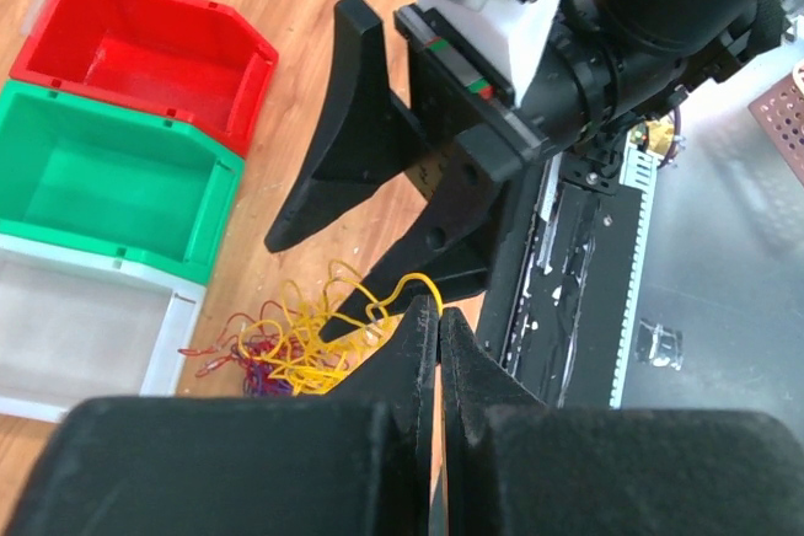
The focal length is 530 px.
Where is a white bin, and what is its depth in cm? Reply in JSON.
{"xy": [53, 326], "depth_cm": 44.5}
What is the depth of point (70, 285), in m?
0.456
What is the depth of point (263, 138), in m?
0.532
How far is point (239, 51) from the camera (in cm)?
51.4
